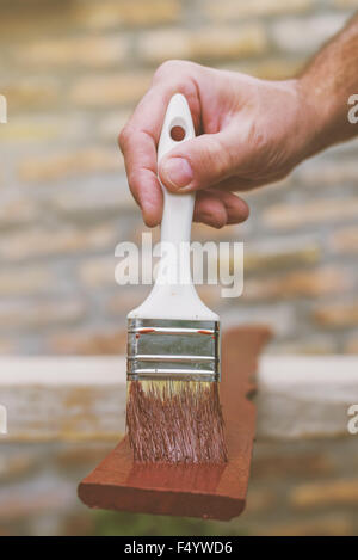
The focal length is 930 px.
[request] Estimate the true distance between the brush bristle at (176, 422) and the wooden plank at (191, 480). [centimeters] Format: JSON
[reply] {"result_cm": 5.5}
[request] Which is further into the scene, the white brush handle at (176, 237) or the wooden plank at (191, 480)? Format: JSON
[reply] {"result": "white brush handle"}
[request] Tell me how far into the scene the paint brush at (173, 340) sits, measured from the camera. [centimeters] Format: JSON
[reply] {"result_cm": 51.0}
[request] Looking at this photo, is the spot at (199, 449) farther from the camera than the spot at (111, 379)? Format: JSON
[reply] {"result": false}
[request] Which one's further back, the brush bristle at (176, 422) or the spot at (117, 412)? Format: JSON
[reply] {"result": "spot at (117, 412)"}
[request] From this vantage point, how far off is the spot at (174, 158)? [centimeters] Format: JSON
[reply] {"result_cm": 54.1}
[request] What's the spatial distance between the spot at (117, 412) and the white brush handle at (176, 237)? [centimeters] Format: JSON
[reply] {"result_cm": 22.3}
